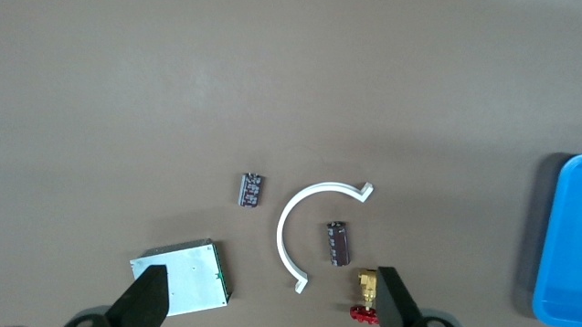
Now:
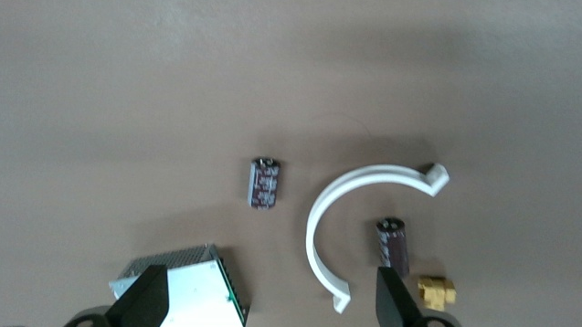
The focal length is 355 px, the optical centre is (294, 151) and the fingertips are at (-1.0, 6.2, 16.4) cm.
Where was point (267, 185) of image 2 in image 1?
[253, 190]
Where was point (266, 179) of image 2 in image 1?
[252, 185]
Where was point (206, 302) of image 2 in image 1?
[201, 279]
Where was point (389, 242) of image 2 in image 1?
[335, 235]
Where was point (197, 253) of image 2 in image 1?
[197, 243]
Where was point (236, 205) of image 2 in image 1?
[228, 207]
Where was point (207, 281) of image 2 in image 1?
[203, 262]
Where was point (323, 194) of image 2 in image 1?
[291, 200]
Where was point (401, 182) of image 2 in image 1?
[342, 191]
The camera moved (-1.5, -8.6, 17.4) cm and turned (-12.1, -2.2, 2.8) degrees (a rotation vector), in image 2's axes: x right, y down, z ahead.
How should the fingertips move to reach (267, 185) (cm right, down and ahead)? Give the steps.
Match in image 1: (253, 190)
Lens distortion: small
Without the rotation = (253, 190) rotated by (12.1, 2.2, -2.8) degrees = (267, 116)
Parallax in y = 116 - 185 = -69 px
Pixels from centre = 116 - 151 = -35 px
Depth = (focal length × move down - pixels from centre × move ahead) / parallax = (355 × (-8.6) - (-35) × 17.4) / (-69) = (-3053 - (-609)) / (-69) = -2444 / (-69) = 35.4 cm
Right of the camera = (x - centre x) × depth / focal length = (267 - 294) × 35.4 / 355 = -2.7 cm
Down from the camera = (y - centre y) × depth / focal length = (185 - 151) × 35.4 / 355 = 3.4 cm
From the fingertips = (right, down, depth) - fingertips = (-2.7, 3.4, 35.4) - (-1.0, 6.2, 16.4) = (-1.7, -2.8, 19.0) cm
Between the fingers? no
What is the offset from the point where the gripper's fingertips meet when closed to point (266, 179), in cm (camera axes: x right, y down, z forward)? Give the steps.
Match in image 1: (252, 185)
Lens distortion: small
Without the rotation = (252, 185) rotated by (12.1, 2.2, -2.8) degrees = (266, 111)
Parallax in y = 111 - 179 = -68 px
Pixels from centre = 111 - 151 = -40 px
Depth = (focal length × move down - pixels from centre × move ahead) / parallax = (355 × (-8.6) - (-40) × 17.4) / (-68) = (-3053 - (-696)) / (-68) = -2357 / (-68) = 34.7 cm
Right of the camera = (x - centre x) × depth / focal length = (266 - 294) × 34.7 / 355 = -2.7 cm
Down from the camera = (y - centre y) × depth / focal length = (179 - 151) × 34.7 / 355 = 2.7 cm
From the fingertips = (right, down, depth) - fingertips = (-2.7, 2.7, 34.7) - (-1.0, 6.2, 16.4) = (-1.7, -3.5, 18.3) cm
Between the fingers? no
